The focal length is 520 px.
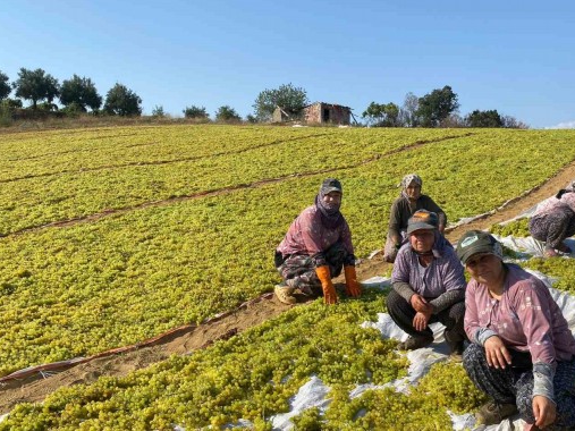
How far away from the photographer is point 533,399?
3277mm

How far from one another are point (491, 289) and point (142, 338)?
4.54 m

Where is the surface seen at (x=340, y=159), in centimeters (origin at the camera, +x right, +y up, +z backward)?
(210, 221, -2023)

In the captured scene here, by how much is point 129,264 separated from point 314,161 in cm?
1150

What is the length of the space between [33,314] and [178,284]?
207 cm

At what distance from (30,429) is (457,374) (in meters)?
3.86

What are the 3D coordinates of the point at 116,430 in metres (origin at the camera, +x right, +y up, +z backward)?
(-1.46, -1.84, -4.52)

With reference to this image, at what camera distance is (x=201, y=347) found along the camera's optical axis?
20.5 feet

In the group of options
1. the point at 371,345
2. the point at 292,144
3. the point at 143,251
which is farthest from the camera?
the point at 292,144

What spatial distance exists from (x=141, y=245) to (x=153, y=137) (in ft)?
63.6

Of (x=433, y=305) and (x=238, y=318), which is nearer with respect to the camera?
(x=433, y=305)

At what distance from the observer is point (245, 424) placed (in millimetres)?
4556

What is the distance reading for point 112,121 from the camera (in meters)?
40.0

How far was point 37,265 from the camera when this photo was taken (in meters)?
9.65

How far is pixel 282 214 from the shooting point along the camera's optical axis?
12668 millimetres

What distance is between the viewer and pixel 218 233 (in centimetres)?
1135

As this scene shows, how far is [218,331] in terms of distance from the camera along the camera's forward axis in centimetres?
682

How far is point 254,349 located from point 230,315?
1.57 meters

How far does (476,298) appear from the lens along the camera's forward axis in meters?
3.88

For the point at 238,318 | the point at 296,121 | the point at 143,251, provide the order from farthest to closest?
1. the point at 296,121
2. the point at 143,251
3. the point at 238,318

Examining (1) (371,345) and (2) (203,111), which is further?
(2) (203,111)

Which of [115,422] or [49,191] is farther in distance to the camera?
[49,191]

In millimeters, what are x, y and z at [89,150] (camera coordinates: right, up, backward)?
(-9189, 3027, -24551)
